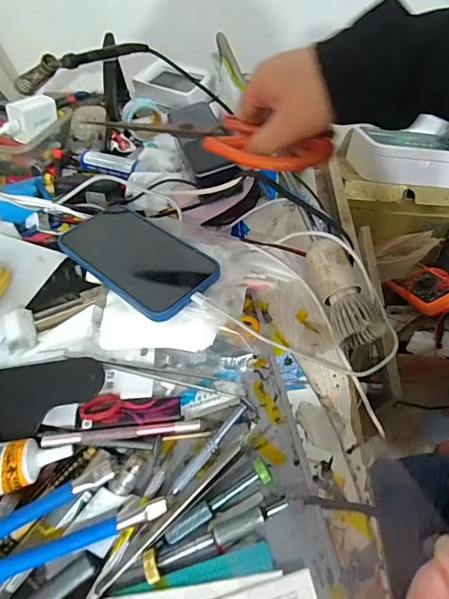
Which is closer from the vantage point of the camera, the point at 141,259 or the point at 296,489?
the point at 296,489

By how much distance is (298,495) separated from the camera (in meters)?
0.31

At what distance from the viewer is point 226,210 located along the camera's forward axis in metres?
0.47

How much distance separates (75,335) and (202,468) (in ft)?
0.53

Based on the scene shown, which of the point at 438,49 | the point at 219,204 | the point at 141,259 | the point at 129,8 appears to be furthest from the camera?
the point at 129,8

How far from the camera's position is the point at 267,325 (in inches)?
15.16

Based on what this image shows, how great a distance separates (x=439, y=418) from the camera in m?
1.01

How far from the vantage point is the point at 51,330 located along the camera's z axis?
387 millimetres

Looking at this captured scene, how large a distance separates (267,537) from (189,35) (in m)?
0.88

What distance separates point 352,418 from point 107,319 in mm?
227

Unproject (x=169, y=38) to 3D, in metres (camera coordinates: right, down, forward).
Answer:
(-0.115, -0.543, 0.814)

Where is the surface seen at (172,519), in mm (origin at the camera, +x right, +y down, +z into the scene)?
(-35, 152, 309)

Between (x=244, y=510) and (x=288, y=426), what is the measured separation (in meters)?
0.07

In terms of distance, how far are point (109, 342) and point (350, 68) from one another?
0.30 metres

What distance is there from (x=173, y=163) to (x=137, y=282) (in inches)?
6.03

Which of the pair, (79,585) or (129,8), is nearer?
(79,585)

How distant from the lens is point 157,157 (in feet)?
1.61

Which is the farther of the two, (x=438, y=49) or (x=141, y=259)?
(x=141, y=259)

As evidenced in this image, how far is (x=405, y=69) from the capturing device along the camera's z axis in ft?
0.97

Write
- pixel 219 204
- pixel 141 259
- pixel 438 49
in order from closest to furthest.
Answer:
1. pixel 438 49
2. pixel 219 204
3. pixel 141 259

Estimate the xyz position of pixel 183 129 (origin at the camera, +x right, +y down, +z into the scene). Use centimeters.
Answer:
(-3.5, -14.9, 34.8)

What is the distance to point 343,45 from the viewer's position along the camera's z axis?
291mm

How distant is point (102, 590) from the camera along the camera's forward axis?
11.61 inches
